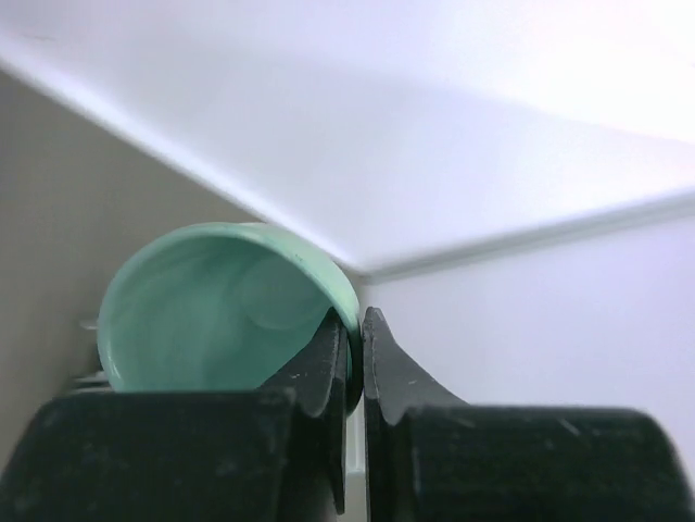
which of the point at column 196, row 63 and the point at column 453, row 225 does the camera see from farther away
1: the point at column 196, row 63
2: the point at column 453, row 225
Answer: 2: the point at column 453, row 225
which of the point at column 607, row 135 and the point at column 628, row 222 does the camera see from farther away
1: the point at column 628, row 222
2: the point at column 607, row 135
Answer: 1: the point at column 628, row 222
which of the point at column 427, row 153 and the point at column 540, row 232 does the camera see from farther away
1: the point at column 540, row 232
2: the point at column 427, row 153
Answer: 1: the point at column 540, row 232
Report the point-to-point distance between the point at column 540, row 232 and the point at column 607, row 135.
1: 44.5 cm
2: 16.0 cm
3: 22.5 cm
4: 31.6 cm
Answer: 4: 31.6 cm
Please report the distance between the lens and the point at column 478, row 487.
1: 1.6 cm
2: 3.0 cm
Answer: 2: 3.0 cm
